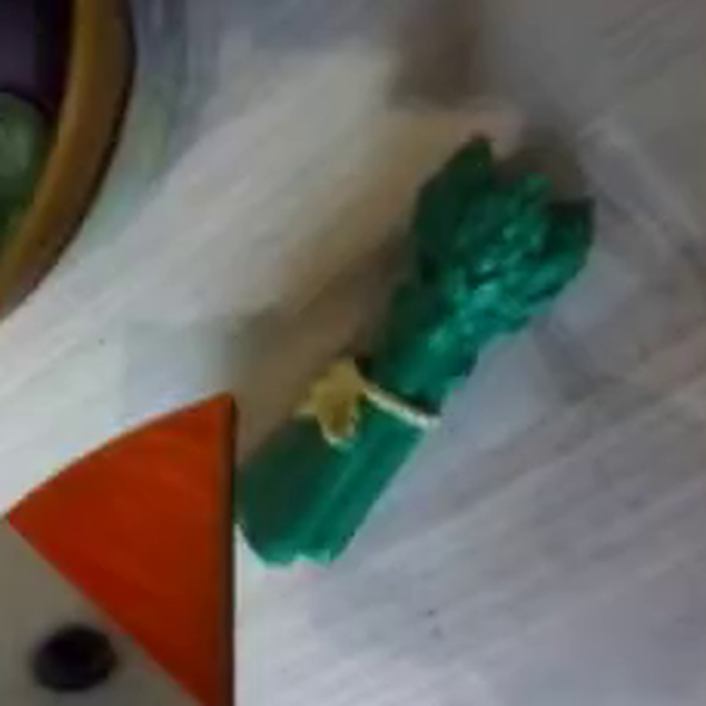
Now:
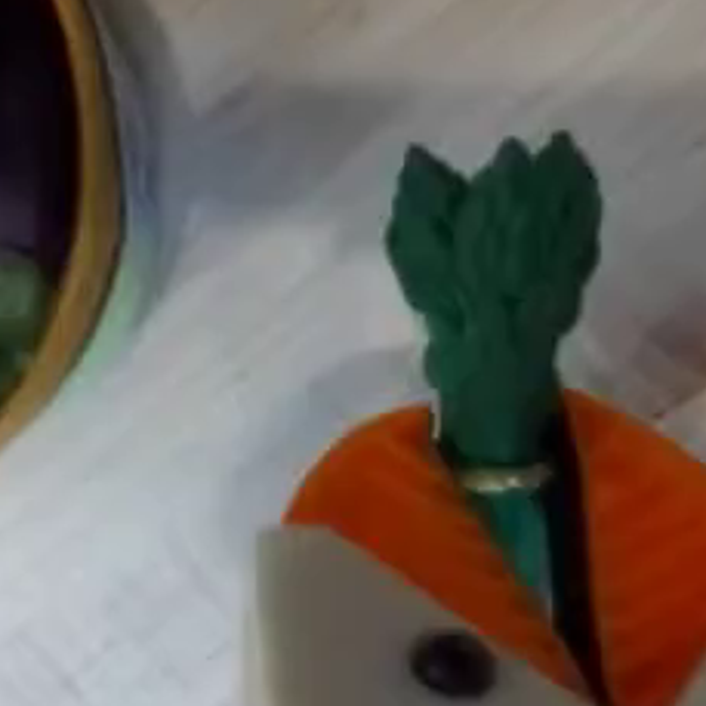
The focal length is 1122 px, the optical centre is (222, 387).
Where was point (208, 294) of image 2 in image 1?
[239, 141]
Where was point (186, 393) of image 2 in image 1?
[213, 253]
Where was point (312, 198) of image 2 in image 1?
[364, 30]
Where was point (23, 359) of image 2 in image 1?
[25, 220]
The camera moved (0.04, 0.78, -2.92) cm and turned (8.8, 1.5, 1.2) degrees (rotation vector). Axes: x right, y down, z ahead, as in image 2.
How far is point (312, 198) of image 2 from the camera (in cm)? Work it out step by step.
In image 1: (364, 30)
Lens distortion: small
Corrected for the turn = (364, 30) rotated by (-8.8, -1.5, -1.2) degrees = (324, 211)
Parallax in y = 211 - 198 = 13 px
Pixels from centre = 211 - 387 = -176 px
Depth = (focal length * move down - pixels from centre * move ahead) / parallax = (1122 * 0.78 - (-176) * (-2.92)) / 13 = (875.16 - 513.92) / 13 = 361.24 / 13 = 27.8 cm
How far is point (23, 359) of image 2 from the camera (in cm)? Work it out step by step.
In image 1: (25, 220)
Lens distortion: small
Corrected for the turn = (25, 220) rotated by (-8.8, -1.5, -1.2) degrees = (-5, 398)
Parallax in y = 398 - 359 = 39 px
Pixels from centre = 398 - 387 = 11 px
Depth = (focal length * move down - pixels from centre * move ahead) / parallax = (1122 * 0.78 - 11 * (-2.92)) / 39 = (875.16 - (-32.12)) / 39 = 907.28 / 39 = 23.3 cm
